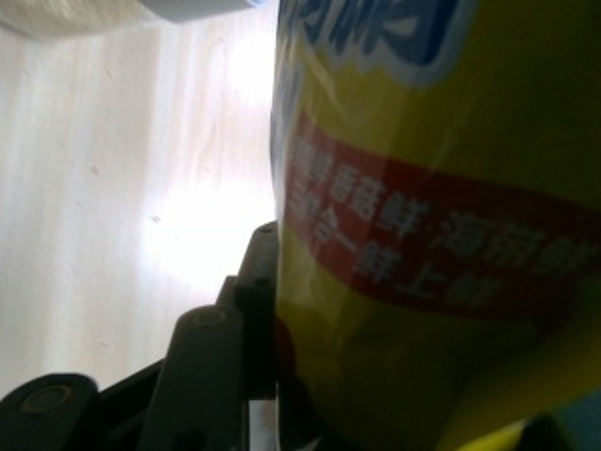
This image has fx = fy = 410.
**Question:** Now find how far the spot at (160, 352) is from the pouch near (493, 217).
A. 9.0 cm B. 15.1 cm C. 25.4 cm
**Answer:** C

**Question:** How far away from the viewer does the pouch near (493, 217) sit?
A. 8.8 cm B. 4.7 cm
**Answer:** B

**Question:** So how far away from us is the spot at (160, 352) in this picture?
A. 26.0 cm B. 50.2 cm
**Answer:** A

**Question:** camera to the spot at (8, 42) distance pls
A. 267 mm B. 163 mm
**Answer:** B

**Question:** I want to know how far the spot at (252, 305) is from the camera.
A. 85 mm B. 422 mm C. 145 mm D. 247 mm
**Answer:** A

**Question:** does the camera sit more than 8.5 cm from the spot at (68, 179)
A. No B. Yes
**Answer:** B

